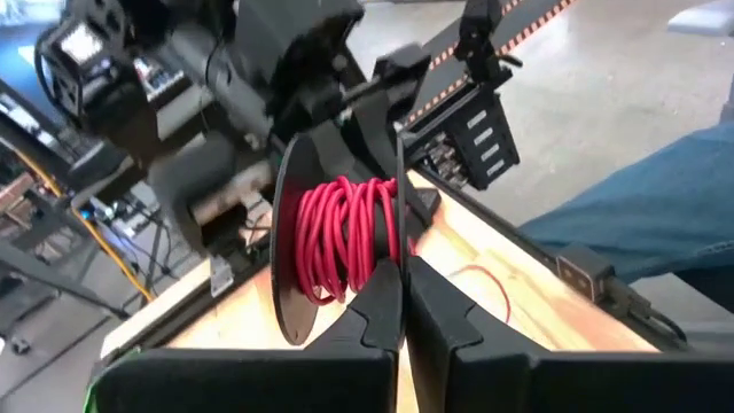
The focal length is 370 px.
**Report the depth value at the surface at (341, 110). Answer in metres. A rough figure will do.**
approx. 0.21 m

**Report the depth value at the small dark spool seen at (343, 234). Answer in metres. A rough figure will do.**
approx. 0.12 m

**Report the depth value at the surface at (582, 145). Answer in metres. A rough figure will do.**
approx. 1.53 m

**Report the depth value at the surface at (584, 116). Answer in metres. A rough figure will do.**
approx. 1.64 m

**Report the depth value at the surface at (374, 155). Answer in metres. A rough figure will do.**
approx. 0.21 m

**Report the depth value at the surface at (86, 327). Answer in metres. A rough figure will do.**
approx. 2.88 m

